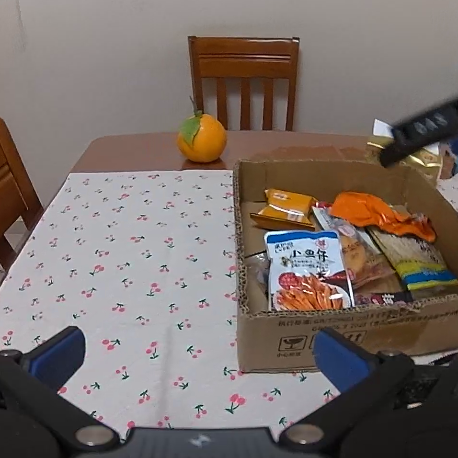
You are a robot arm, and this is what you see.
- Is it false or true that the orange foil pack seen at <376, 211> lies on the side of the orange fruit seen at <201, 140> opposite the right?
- False.
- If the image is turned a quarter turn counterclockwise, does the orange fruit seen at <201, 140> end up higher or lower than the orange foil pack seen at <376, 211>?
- Lower.
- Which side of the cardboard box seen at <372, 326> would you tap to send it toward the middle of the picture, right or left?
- Right.
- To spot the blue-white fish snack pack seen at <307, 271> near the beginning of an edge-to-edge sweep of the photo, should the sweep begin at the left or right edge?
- Right.
